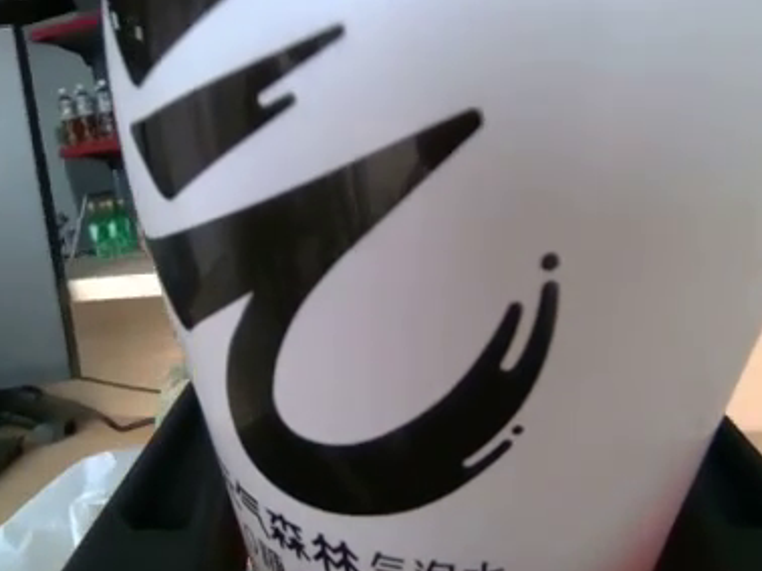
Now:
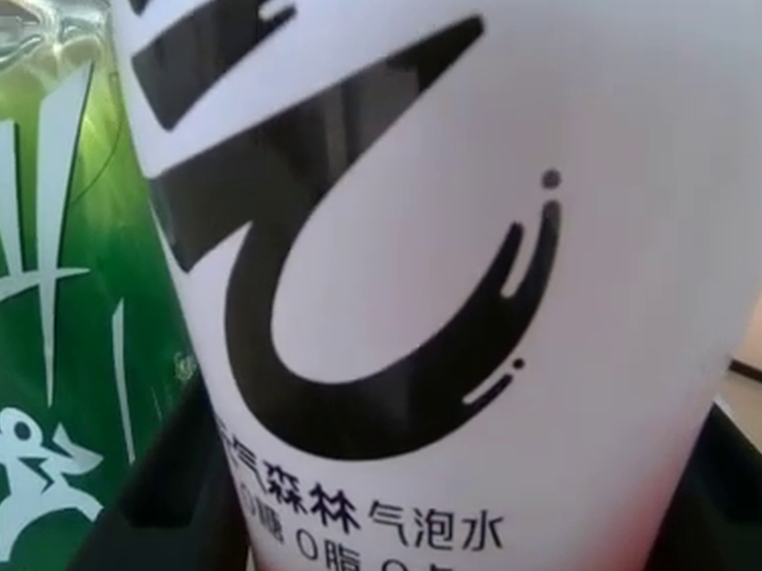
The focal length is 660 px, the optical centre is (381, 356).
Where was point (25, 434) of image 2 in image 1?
out of view
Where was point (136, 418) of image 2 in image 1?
out of view
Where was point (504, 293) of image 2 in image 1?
moved
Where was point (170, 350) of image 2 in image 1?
out of view
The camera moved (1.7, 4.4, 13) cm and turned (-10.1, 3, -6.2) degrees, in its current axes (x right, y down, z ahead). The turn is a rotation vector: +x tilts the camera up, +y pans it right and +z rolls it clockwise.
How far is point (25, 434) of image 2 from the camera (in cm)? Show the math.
In image 1: out of view, so can't triangulate
Estimated depth ~ 12.6 cm
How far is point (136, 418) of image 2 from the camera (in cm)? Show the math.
In image 1: out of view, so can't triangulate
Estimated depth ~ 13.6 cm
